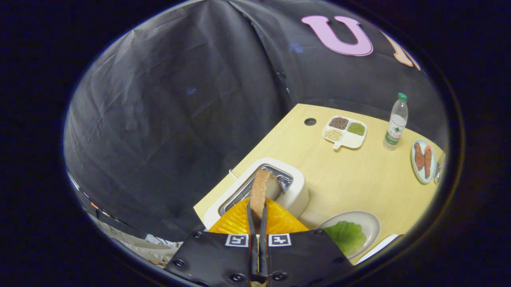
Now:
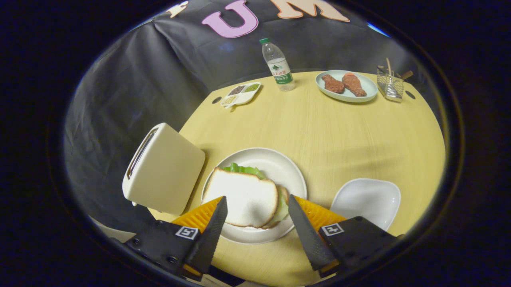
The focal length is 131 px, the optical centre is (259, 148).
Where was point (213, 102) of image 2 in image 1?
[305, 122]
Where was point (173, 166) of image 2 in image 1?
hidden
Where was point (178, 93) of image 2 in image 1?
[258, 93]
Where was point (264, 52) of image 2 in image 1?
[396, 106]
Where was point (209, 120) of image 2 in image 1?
[308, 151]
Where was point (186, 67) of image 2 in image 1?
[274, 65]
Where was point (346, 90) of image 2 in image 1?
[423, 168]
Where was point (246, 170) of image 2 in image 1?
[351, 233]
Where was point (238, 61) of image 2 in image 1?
[340, 82]
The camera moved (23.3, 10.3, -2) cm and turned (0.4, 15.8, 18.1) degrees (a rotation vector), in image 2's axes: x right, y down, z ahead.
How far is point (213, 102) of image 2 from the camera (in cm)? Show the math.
In image 1: (305, 122)
Lens distortion: too large to triangulate
Estimated depth ≈ 58.4 cm
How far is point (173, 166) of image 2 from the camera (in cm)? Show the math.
In image 1: hidden, so can't triangulate
Estimated depth ≈ 24.1 cm
